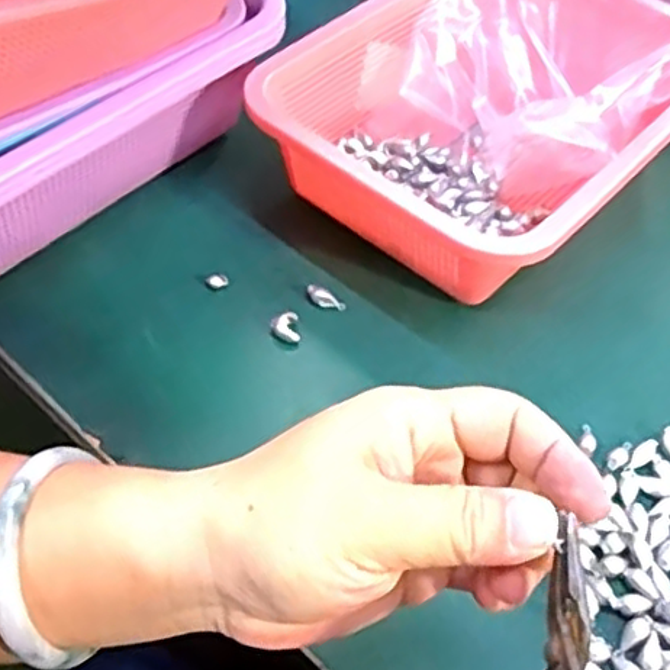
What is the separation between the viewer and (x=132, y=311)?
43.5 cm

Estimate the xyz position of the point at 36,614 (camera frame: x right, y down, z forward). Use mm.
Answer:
(-89, 83, 247)

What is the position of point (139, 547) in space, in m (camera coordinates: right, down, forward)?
(-0.056, 0.061, 0.237)

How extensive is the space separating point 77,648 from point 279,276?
9.29 inches

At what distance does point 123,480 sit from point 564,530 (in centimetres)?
13.1

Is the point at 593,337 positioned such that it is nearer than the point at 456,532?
No

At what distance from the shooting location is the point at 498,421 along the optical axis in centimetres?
24.5

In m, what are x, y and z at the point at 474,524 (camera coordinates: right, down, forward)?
(0.038, 0.051, 0.225)

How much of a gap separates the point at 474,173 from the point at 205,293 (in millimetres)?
181

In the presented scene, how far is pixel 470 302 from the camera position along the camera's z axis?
0.441 m

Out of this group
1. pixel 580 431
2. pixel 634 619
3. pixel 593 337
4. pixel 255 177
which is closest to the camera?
pixel 634 619

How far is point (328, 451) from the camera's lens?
0.769 ft

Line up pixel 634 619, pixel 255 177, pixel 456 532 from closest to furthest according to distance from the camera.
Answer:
pixel 456 532 → pixel 634 619 → pixel 255 177

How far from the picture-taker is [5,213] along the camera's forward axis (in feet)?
1.250

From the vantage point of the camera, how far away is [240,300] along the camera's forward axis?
1.444 feet

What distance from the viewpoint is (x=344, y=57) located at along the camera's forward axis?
0.485 m

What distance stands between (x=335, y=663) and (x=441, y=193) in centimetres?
26.5

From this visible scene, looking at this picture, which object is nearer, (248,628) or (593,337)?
(248,628)

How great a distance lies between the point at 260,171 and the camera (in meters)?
0.518

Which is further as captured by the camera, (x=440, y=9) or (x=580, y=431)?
(x=440, y=9)

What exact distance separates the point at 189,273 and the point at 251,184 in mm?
90

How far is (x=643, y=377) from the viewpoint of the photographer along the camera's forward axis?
0.428 metres

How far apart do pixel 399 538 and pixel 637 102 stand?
1.137 ft
